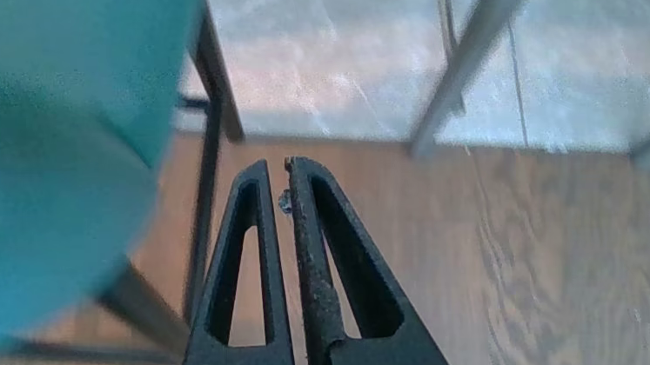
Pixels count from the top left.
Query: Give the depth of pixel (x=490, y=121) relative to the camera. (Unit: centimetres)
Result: About 95.9 centimeters.
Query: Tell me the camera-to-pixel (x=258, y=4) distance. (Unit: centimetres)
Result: About 100.1 centimeters.
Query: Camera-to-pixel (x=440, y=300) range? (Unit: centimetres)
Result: About 84.0 centimeters.
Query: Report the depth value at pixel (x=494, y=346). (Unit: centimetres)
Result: About 82.5 centimeters.
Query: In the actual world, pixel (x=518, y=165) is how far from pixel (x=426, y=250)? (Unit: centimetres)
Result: About 20.9 centimeters.
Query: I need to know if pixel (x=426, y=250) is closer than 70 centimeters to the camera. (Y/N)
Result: N.
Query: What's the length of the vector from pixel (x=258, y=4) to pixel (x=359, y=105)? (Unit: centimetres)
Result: About 26.5 centimeters.
